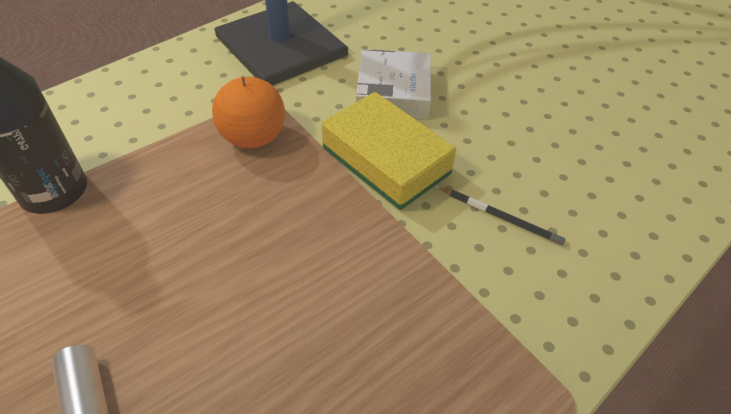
1. For the box at pixel (397, 79) and the pencil at pixel (504, 216), whose distance to the camera is larger?
box
2. How far away from the viewer does the sponge at pixel (388, 149) sit? (in cm)
48.6
3. distance from camera to pixel (320, 160)? (in cm)
52.2
4. Pixel (431, 182) is how far from the camera? (in cm)
49.4
5. Less than 30 centimeters between the lens and pixel (358, 209)? Return a boolean.
False
6. Pixel (325, 140) and pixel (345, 84): which of them is farther from the lens?
pixel (345, 84)
7. Along the viewing direction, how far away is pixel (440, 181)? (in cm)
50.6
